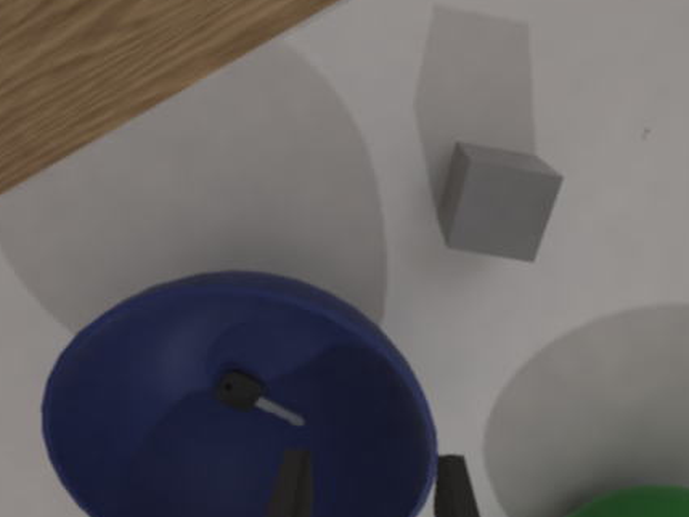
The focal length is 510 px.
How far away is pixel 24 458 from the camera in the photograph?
0.937 ft

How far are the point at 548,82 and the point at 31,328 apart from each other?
0.839 ft

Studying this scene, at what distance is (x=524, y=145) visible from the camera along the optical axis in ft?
0.663

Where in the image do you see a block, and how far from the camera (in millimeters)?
[497,201], 178 millimeters

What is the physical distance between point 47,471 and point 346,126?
255 millimetres

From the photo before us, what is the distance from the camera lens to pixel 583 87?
0.192 metres

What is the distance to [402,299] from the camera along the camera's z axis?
23.3cm

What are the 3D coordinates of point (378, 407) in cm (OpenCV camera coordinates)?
(1.6, 7.0, 23.8)

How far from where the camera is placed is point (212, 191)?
21.7 centimetres

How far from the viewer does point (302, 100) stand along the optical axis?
7.86 inches

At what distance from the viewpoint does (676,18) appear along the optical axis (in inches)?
7.13

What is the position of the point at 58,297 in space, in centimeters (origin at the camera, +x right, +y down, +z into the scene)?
(-13.3, 1.8, 24.2)

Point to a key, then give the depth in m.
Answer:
[251, 395], 0.250 m

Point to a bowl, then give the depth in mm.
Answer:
[220,458], 259 mm

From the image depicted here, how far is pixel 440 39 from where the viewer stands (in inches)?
7.41

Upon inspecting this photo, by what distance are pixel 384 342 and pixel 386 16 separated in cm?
11.8
